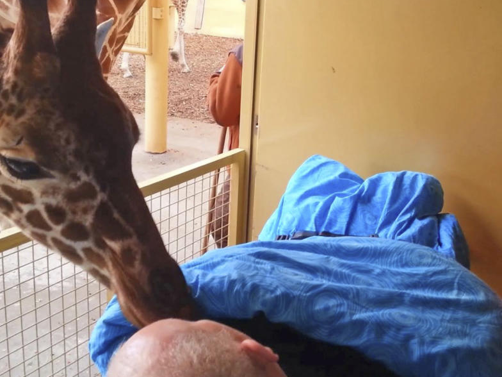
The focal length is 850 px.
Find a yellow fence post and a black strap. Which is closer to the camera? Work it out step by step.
Yellow fence post: at (237, 201), depth ≈ 364.3 cm
Black strap: at (309, 234), depth ≈ 305.1 cm
Compare the depths: 305.1 < 364.3
Closer: black strap
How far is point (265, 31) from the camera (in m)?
3.548
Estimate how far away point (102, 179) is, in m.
2.619
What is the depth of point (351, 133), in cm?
343.2
